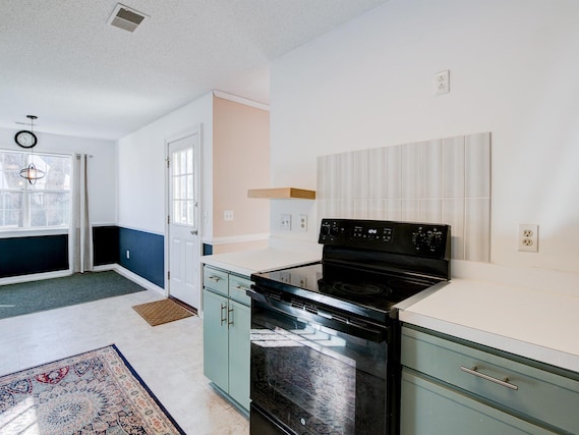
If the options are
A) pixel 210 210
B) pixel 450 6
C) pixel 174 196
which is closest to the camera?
pixel 450 6

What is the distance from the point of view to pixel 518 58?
1385 mm

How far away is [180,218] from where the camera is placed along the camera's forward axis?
3.88 metres

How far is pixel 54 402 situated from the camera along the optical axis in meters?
1.96

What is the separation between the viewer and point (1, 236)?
470cm

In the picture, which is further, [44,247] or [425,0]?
[44,247]

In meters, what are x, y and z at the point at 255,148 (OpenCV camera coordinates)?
(-0.39, -0.79, 3.57)

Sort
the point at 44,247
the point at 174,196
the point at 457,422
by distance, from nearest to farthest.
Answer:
the point at 457,422 < the point at 174,196 < the point at 44,247

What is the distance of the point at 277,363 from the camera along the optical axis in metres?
1.47

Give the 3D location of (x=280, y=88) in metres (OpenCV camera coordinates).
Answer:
(-0.08, -1.04, 2.51)

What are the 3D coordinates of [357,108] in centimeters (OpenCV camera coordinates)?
(43, -68, 198)

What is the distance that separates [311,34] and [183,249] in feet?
8.94

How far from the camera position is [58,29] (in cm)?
207

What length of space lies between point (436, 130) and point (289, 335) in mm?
1255

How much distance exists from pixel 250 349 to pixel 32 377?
71.4 inches

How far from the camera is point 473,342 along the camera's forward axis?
95 cm

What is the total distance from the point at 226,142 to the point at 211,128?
202 mm

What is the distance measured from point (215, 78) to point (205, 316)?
2.14 metres

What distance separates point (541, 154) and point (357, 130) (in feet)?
3.09

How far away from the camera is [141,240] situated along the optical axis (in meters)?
4.83

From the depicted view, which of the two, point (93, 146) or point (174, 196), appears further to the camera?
point (93, 146)

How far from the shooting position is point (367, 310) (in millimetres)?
1121

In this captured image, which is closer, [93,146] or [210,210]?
[210,210]
